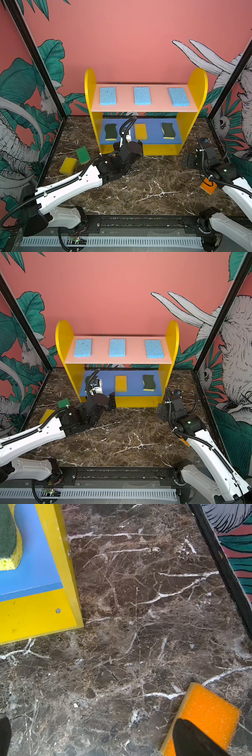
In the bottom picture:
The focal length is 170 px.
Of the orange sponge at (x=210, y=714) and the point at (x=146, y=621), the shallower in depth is the orange sponge at (x=210, y=714).
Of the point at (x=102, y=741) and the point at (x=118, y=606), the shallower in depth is the point at (x=102, y=741).
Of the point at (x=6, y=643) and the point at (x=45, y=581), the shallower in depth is the point at (x=45, y=581).
